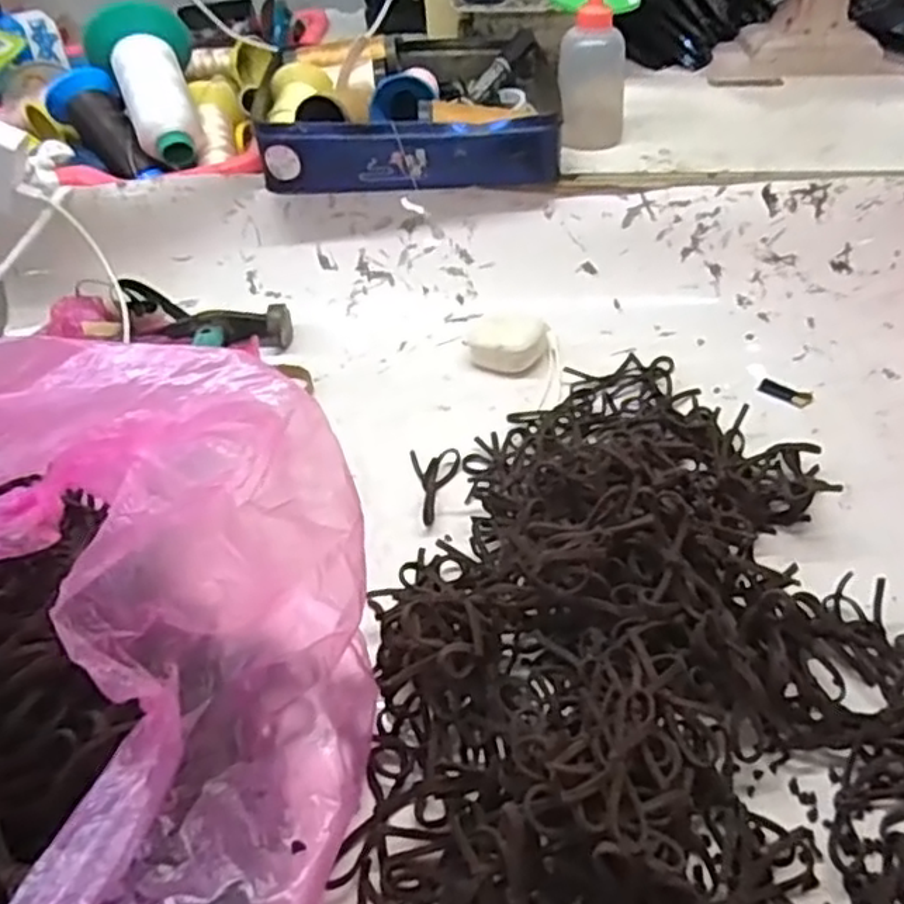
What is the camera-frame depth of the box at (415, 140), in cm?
73.1
